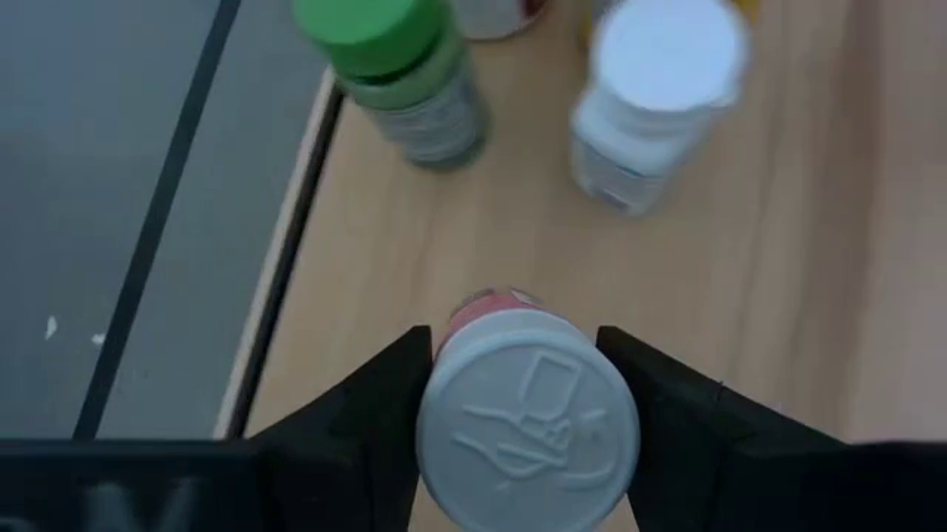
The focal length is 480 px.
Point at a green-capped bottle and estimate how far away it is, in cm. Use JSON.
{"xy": [389, 42], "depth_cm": 14.0}
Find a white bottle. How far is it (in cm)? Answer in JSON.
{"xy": [669, 46], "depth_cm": 12.8}
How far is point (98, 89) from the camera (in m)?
1.36
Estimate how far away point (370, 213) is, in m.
0.23
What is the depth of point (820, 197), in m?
0.23
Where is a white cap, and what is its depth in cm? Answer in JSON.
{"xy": [527, 420], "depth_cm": 8.0}
